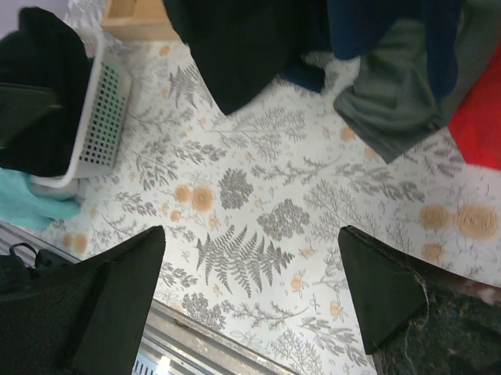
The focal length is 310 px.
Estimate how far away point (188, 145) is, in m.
0.51
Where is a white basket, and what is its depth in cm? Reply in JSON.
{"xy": [106, 117], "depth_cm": 52.3}
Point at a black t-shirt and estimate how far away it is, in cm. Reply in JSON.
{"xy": [243, 47], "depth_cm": 40.1}
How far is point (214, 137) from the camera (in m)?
0.49
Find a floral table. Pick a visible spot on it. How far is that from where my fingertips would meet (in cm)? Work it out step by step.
Where the fingertips would meet: pixel (251, 229), depth ≈ 14.9 cm
Floral table: pixel (313, 180), depth ≈ 41.5 cm
Forward = object depth - fingertip depth = 41.5 - 14.9 = 26.6 cm
Right of the fingertips ≈ 8.2 cm
Down from the fingertips ≈ -3.3 cm
Distance = sqrt(forward^2 + right^2 + down^2) = sqrt(26.6^2 + 8.2^2 + (-3.3)^2) = 28.0 cm
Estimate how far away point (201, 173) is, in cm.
49.3
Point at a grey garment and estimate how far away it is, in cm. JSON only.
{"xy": [407, 94], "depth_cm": 34.4}
